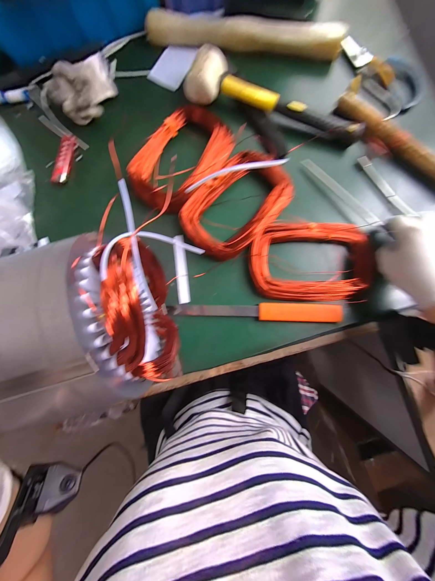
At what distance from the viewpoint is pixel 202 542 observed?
6.70 inches

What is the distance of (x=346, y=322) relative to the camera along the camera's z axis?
297 millimetres

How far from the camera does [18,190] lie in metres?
0.34

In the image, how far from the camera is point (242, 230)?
0.32 meters

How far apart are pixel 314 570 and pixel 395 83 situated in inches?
24.17

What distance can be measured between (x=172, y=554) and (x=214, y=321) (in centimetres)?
23.1

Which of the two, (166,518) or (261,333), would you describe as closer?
(166,518)

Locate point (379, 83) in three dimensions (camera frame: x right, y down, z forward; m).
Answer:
(0.271, -0.346, 0.337)

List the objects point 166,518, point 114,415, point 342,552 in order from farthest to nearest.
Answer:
point 114,415
point 166,518
point 342,552

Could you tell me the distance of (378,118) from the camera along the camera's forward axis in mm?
310

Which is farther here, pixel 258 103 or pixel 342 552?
pixel 258 103

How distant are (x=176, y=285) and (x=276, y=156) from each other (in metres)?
0.26

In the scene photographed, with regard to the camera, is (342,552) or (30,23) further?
(30,23)

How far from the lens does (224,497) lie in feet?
0.62

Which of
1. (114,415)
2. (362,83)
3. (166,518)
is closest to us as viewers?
(166,518)

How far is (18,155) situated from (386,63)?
0.65 m

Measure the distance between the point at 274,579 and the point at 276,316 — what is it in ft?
0.78

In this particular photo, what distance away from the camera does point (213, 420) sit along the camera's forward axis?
0.30 meters

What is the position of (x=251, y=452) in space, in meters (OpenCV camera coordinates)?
(0.037, 0.174, 0.217)

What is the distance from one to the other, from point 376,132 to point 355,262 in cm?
21.1

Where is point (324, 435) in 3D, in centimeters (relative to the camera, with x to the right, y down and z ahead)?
(50.6, 69.0, 95.8)

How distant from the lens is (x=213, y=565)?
15.8 centimetres

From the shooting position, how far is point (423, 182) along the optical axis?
0.33 m
